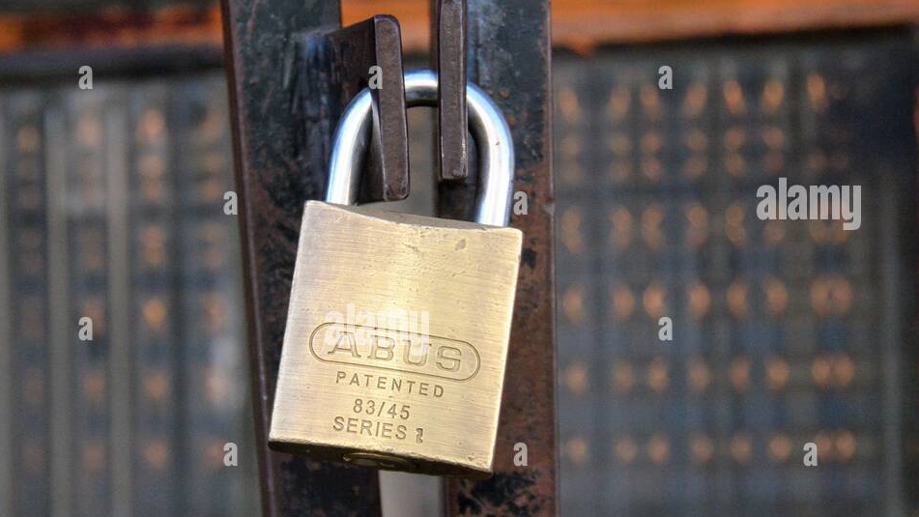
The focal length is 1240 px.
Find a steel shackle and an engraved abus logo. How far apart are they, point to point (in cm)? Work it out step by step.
Steel shackle: at (427, 96), depth: about 26.6 cm
Engraved abus logo: at (394, 351), depth: about 24.7 cm
Offset across the image: about 5.5 cm
Depth offset = 26.6 - 24.7 = 1.9 cm
Distance = sqrt(offset across the image^2 + depth offset^2) = sqrt(5.5^2 + 1.9^2) = 5.8 cm
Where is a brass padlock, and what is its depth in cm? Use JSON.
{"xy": [400, 315], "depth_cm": 24.7}
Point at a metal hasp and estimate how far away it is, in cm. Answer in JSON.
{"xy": [353, 76], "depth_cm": 27.0}
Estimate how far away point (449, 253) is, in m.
0.25
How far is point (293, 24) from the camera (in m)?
0.28
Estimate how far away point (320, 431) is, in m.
0.25
